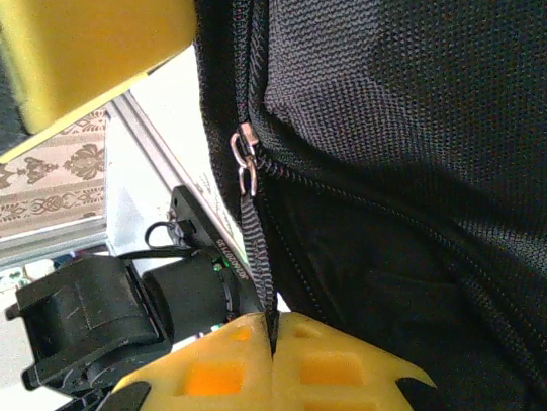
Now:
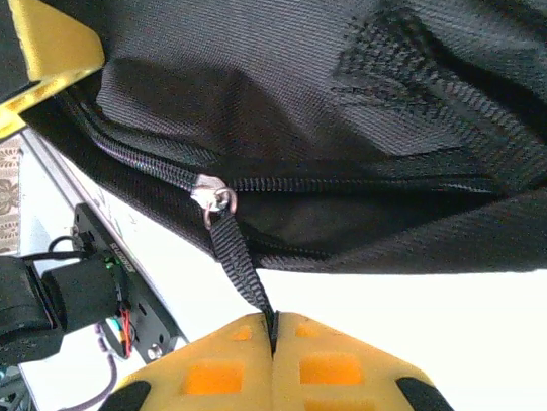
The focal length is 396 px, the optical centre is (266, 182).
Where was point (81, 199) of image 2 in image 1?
[179, 181]
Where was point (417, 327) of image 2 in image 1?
out of view
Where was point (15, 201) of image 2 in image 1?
[101, 166]
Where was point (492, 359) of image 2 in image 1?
out of view
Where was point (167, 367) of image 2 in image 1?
on the gripper
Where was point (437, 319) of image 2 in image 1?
out of view
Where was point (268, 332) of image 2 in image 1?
on the gripper
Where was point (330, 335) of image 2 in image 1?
on the gripper
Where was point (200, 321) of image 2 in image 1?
hidden
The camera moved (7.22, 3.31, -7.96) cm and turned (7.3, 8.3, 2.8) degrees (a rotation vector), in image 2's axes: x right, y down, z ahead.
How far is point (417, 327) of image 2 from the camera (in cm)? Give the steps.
Match in image 1: out of view, so can't triangulate
Depth by eye: about 18.9 cm
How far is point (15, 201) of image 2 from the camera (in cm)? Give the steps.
Match in image 1: (101, 166)
Lens distortion: small
With the camera's turn undone = (101, 166) rotated by (-7.3, -8.3, -2.8) degrees = (28, 228)
Shift in y = 228 - 201 = 27 px
Pixels from centre = 228 - 182 = 46 px
Depth = (focal length * move down - pixels from centre * move ahead) / shift = (396 * 3.31 - 46 * (-7.96)) / 27 = (1310.76 - (-366.16)) / 27 = 1676.92 / 27 = 62.1 cm
